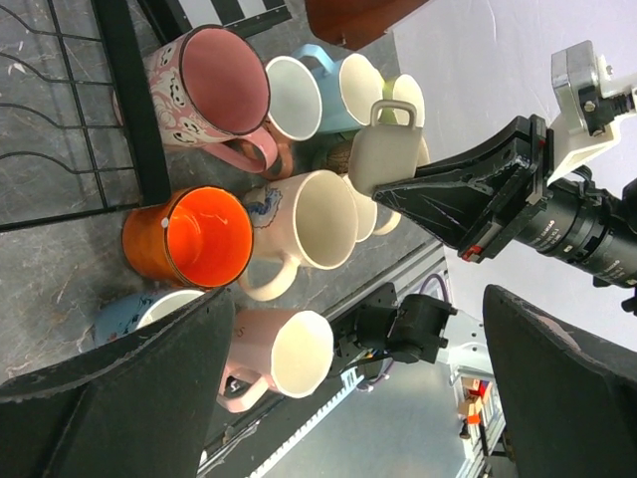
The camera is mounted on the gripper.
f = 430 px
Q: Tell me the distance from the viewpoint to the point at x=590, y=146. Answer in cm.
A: It's about 23.7cm away.
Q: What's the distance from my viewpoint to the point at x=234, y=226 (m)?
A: It's about 0.411m away.
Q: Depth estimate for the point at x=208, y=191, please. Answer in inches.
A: Approximately 15.1in.
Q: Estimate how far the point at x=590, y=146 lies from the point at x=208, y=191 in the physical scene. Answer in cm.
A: About 29.4cm apart.
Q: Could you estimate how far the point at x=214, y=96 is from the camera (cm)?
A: It's roughly 37.2cm from the lens.
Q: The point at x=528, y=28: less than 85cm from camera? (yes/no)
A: Yes.
